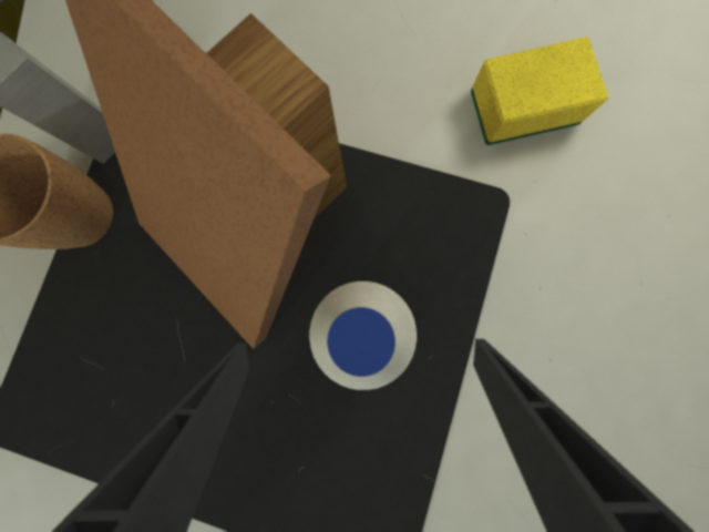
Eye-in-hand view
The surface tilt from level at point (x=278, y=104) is 0°.
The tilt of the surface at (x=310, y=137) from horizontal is 90°.
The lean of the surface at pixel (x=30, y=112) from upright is 0°.
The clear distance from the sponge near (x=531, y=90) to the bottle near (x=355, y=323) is 161 mm.
